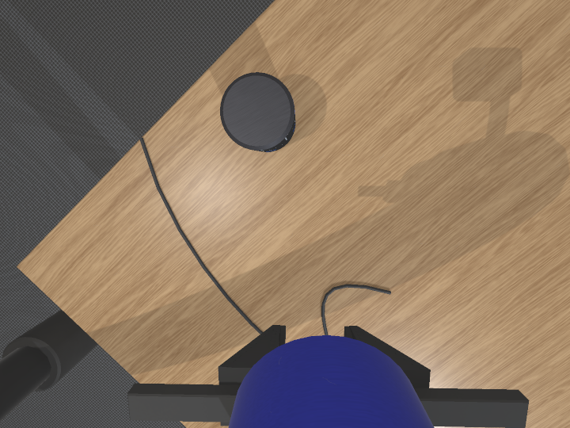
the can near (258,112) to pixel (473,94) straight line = 283 mm.
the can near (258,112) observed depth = 312 mm.
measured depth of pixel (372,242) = 442 mm.
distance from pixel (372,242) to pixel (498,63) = 272 mm.
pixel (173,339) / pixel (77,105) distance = 909 mm.
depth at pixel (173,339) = 480 mm.
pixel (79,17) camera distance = 977 mm.
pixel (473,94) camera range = 404 mm.
